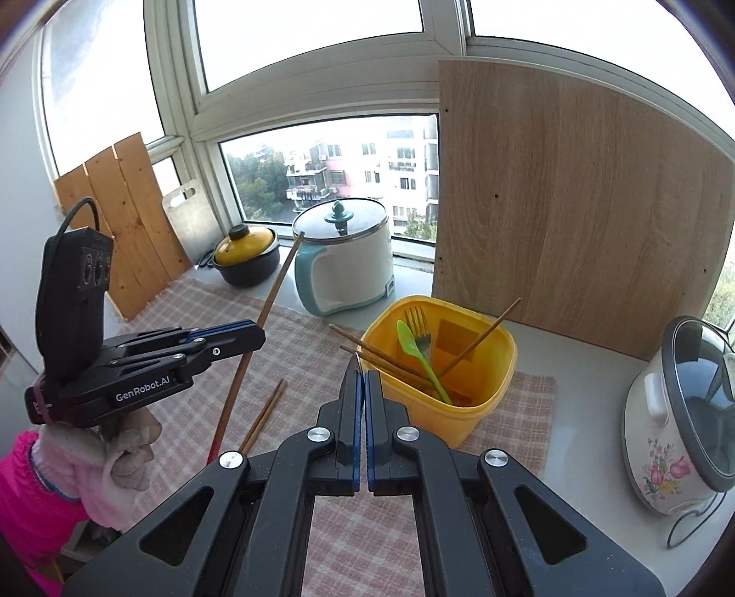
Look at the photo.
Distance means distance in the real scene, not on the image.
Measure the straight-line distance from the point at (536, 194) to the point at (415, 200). Approximately 276 mm.
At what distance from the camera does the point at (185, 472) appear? About 298 mm from the camera.
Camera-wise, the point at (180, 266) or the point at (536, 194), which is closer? The point at (536, 194) is closer.
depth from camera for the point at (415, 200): 553 mm from the camera.
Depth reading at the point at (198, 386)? Maybe 413 mm.
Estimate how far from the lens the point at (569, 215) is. 305 mm from the camera.
